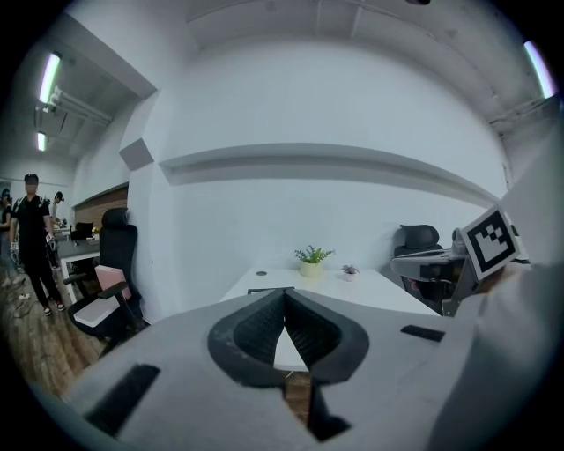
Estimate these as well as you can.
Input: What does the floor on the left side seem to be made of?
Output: Wood or wood-look planks
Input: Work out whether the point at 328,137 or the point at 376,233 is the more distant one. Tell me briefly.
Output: Farther: the point at 376,233
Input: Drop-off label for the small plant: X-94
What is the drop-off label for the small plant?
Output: X-94
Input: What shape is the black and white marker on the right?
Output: Square
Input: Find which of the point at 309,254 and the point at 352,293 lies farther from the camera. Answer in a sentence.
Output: The more distant is the point at 309,254.
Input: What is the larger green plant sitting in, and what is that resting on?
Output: The larger green plant is in a yellow pot on a white table.
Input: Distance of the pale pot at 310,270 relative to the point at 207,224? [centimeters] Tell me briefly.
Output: roughly 75.2 cm
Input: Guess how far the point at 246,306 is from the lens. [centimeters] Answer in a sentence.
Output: It's 7.7 cm away.
